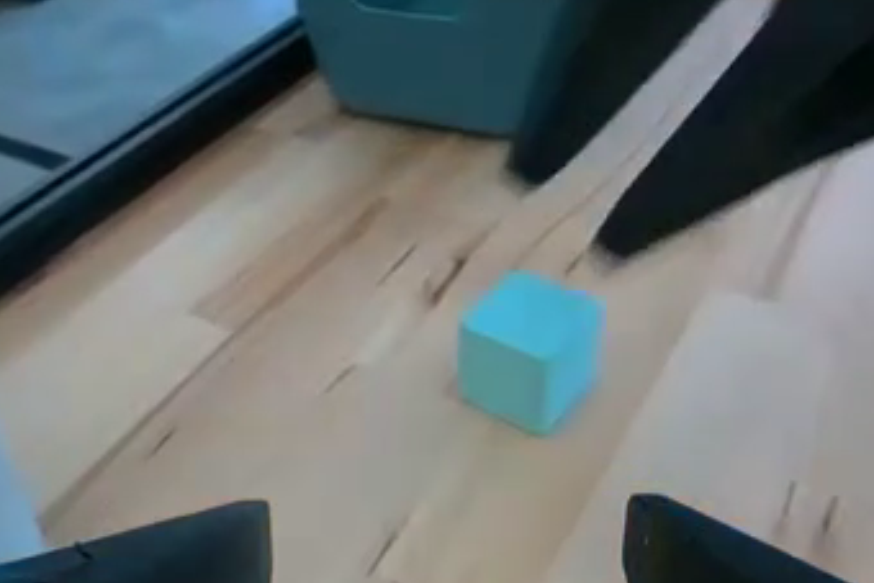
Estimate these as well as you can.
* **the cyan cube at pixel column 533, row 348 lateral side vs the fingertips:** right
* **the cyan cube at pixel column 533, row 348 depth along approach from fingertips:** 0.115m
